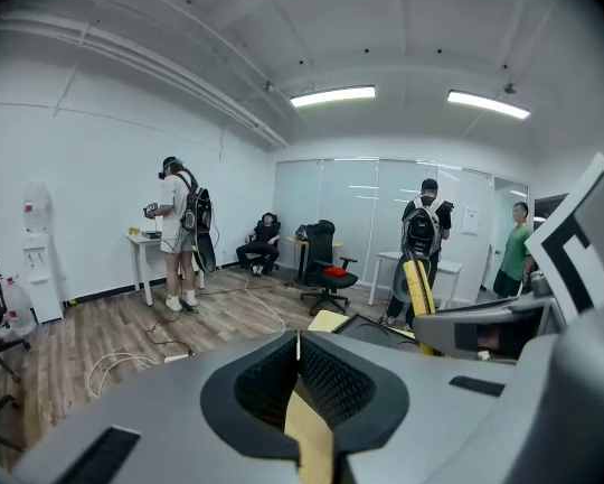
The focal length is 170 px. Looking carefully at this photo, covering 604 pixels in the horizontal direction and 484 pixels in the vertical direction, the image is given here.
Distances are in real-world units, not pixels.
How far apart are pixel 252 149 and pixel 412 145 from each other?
9.896 feet

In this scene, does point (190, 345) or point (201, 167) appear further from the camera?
point (201, 167)

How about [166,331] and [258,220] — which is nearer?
[166,331]

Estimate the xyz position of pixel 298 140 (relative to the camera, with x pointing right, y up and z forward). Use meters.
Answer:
(-0.076, 2.187, 3.369)

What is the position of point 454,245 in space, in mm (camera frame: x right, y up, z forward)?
(2592, -34, 2322)

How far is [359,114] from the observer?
281.7 cm

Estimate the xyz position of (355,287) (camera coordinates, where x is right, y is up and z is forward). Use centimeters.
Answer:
(93.8, -79.2, 284.2)

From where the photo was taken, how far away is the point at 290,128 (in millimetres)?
3418

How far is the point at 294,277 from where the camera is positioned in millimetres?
2962

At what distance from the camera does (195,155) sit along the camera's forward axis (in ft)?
6.98

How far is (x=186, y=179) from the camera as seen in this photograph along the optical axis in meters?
1.36

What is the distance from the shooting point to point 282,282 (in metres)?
2.63

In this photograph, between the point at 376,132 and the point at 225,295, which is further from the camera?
the point at 376,132

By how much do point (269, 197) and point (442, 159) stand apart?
3501 millimetres

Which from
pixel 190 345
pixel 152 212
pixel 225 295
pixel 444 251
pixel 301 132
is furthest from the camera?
pixel 301 132

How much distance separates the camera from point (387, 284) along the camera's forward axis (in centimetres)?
273.6

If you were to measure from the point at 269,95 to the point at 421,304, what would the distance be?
141.01 inches

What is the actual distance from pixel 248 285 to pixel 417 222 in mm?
2227

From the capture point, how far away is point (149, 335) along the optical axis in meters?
0.98

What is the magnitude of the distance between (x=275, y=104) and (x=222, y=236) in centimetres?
267.4

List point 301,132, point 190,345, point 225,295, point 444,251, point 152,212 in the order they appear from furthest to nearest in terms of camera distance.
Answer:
point 301,132
point 444,251
point 225,295
point 152,212
point 190,345

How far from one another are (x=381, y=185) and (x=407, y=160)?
0.65 metres

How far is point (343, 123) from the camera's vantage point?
2960mm
